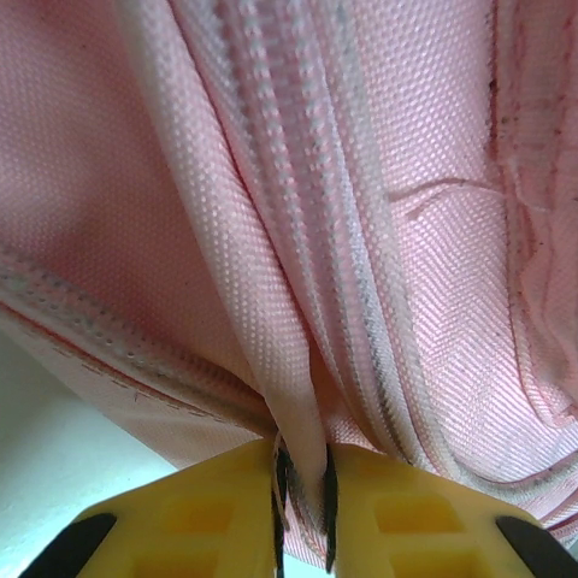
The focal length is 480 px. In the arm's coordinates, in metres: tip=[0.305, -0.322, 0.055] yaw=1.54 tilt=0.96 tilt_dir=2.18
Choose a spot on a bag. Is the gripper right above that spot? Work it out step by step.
Bag: pixel (381, 225)
Where the gripper would land: (227, 444)
Error right in the picture ~ -0.009 m (as if seen from straight overhead; perspective puts the point's pixel right of the landing spot)
Error up in the picture ~ 0.043 m
Picture right, in the arm's axes = (cos(yaw), sin(yaw)) = (cos(1.54), sin(1.54)) = (0.031, 1.000)
Picture up, in the arm's axes = (-sin(yaw), cos(yaw)) = (-1.000, 0.031)
Move = error right * picture right + error up * picture up = -0.009 * (0.031, 1.000) + 0.043 * (-1.000, 0.031) = (-0.043, -0.008) m
New position = tip + move = (0.305, -0.322) + (-0.043, -0.008) = (0.262, -0.330) m
Distance to move = sqrt((-0.043)**2 + (-0.008)**2) = 0.044 m
Lined up (within 0.02 m)? 0.044 >= 0.02, so no
